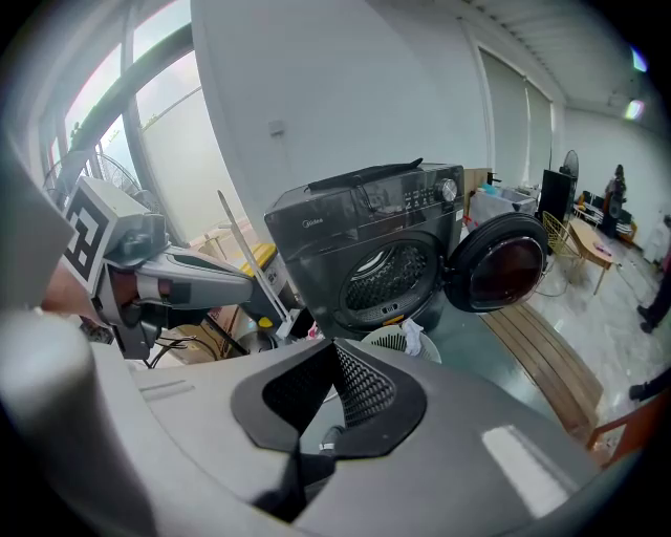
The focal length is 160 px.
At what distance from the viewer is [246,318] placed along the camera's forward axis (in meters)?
1.175

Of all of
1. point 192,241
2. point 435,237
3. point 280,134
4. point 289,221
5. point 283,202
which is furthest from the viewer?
point 192,241

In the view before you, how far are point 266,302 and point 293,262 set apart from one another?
704 millimetres

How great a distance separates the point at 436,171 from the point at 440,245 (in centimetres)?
24.5

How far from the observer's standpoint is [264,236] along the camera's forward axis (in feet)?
3.524

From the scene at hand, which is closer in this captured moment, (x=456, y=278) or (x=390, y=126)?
(x=456, y=278)

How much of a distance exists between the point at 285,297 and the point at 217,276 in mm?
1025

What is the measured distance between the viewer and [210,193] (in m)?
1.071

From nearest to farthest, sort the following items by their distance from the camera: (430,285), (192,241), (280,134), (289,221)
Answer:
(289,221) → (430,285) → (280,134) → (192,241)

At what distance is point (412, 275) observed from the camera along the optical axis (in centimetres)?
65.3

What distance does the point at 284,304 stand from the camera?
1.054m

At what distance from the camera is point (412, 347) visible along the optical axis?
54.9cm

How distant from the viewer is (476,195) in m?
1.140

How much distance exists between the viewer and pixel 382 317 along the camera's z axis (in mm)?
636

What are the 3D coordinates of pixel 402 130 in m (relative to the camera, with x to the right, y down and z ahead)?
(0.456, -0.929, 0.859)

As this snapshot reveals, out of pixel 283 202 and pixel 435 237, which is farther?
pixel 435 237

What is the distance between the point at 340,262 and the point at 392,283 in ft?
1.229

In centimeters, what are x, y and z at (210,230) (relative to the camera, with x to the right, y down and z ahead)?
(-116.7, -31.7, 122.8)

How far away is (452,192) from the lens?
1.193 ft

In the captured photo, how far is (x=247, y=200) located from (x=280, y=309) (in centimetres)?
75.3

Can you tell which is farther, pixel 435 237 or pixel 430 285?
pixel 430 285

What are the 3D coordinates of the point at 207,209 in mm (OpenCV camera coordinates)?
(-1139, -487, 1131)

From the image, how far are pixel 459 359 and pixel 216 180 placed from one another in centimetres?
206.7
